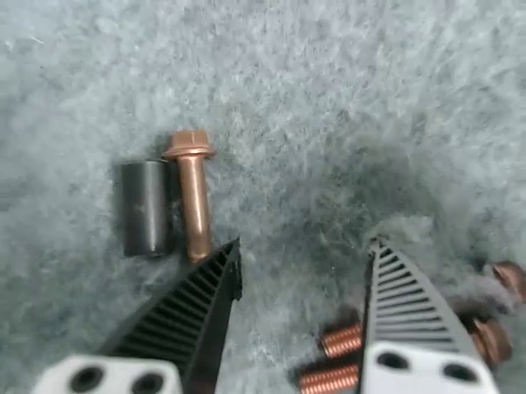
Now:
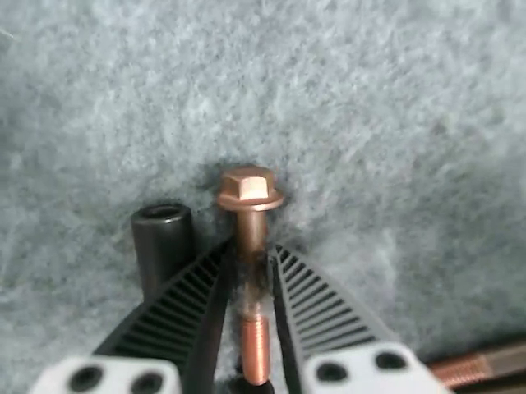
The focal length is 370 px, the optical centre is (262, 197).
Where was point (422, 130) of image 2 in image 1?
[330, 114]
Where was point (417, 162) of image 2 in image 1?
[329, 138]
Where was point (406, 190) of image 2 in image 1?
[321, 161]
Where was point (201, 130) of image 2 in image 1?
[165, 110]
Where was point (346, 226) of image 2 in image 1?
[275, 190]
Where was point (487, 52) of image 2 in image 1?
[372, 63]
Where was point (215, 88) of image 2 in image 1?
[178, 81]
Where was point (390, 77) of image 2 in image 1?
[306, 77]
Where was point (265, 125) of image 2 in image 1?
[213, 109]
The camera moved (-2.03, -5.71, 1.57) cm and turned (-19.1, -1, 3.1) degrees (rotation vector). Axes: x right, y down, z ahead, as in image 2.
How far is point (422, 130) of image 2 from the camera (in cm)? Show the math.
In image 1: (330, 114)
Lens distortion: small
Corrected for the turn = (330, 114) rotated by (19.1, 1, -3.1) degrees = (338, -37)
Shift in y = -37 - 130 = -167 px
Pixels from centre = -37 - 197 = -234 px
Depth = (focal length * move down - pixels from centre * move ahead) / shift = (370 * (-5.71) - (-234) * 1.57) / (-167) = (-2112.7 - (-367.38)) / (-167) = -1745.32 / (-167) = 10.5 cm
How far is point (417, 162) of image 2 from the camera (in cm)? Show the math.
In image 1: (329, 138)
Lens distortion: small
Corrected for the turn = (329, 138) rotated by (19.1, 1, -3.1) degrees = (337, -6)
Shift in y = -6 - 162 = -168 px
Pixels from centre = -6 - 197 = -203 px
Depth = (focal length * move down - pixels from centre * move ahead) / shift = (370 * (-5.71) - (-203) * 1.57) / (-168) = (-2112.7 - (-318.71)) / (-168) = -1793.99 / (-168) = 10.7 cm
